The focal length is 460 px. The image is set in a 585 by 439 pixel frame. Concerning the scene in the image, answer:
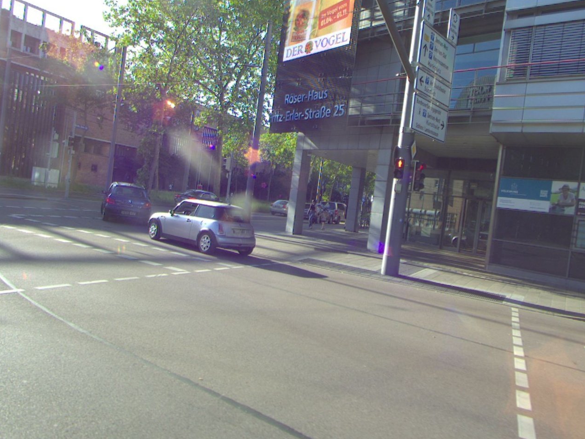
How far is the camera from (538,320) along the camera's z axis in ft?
29.9

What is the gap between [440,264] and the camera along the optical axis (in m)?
16.1

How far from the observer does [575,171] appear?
14200 mm

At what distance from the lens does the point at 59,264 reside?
26.5 feet

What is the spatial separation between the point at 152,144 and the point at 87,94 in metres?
12.7

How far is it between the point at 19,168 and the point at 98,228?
4643 centimetres

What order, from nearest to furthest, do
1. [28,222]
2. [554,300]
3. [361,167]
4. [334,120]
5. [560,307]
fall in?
[560,307]
[554,300]
[28,222]
[334,120]
[361,167]

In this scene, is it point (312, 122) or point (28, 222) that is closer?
point (28, 222)

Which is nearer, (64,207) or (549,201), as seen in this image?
(549,201)

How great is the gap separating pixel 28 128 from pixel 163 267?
53.7m

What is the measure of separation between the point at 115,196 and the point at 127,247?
6184 millimetres

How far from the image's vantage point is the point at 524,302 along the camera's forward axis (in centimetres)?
1105

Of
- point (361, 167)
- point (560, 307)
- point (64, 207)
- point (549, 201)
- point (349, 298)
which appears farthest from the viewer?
point (361, 167)

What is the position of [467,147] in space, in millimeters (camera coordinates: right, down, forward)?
(6936, -2737, 17953)

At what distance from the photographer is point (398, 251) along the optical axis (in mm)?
12934

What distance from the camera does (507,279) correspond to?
14.1 m

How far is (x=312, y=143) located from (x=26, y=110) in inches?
1800

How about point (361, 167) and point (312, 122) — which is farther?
point (361, 167)

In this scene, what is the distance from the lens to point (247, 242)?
12759 mm

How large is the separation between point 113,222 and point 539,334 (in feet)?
48.7

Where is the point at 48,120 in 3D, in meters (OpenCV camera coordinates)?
(-30.07, -11.75, 56.44)

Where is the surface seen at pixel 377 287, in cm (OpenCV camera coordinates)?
(203, 154, 1083)

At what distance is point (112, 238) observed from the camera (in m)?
12.8
